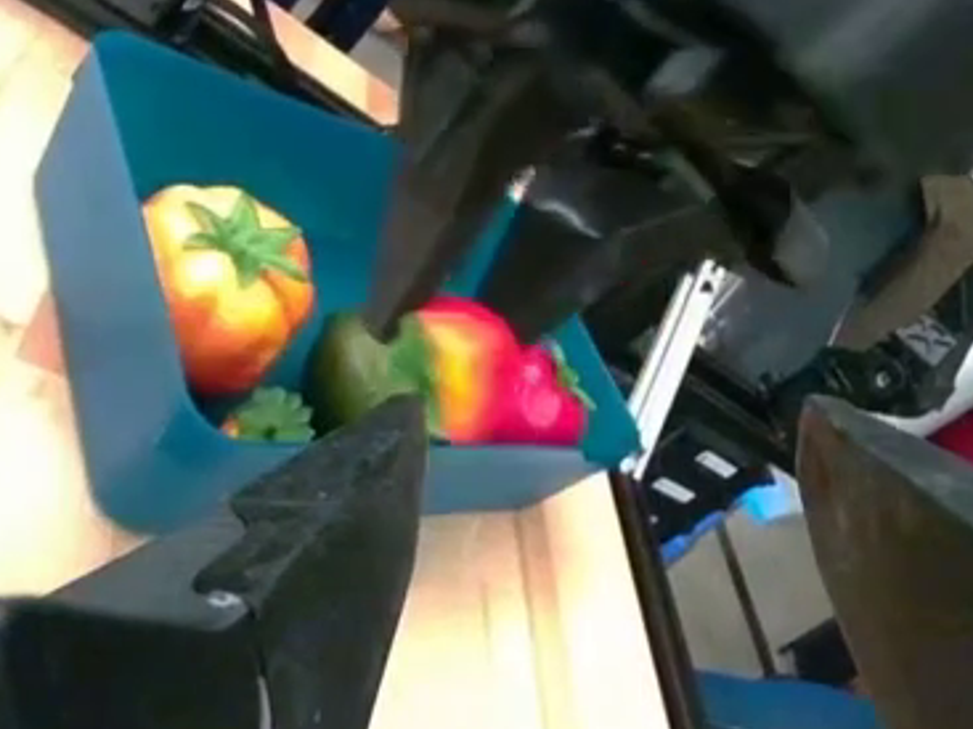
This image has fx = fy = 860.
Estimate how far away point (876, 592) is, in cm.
9.7
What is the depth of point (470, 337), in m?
0.21
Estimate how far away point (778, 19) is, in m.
0.17
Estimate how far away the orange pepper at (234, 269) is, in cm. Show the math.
True span ≈ 7.4 cm
Opposite edges: (215, 186), (261, 380)
Apparent span = sqrt((261 - 215)^2 + (380 - 186)^2) = 199 px
Distance from the camera = focal length * true span / apparent span = 860 * 7.4 / 199 = 32.0 cm
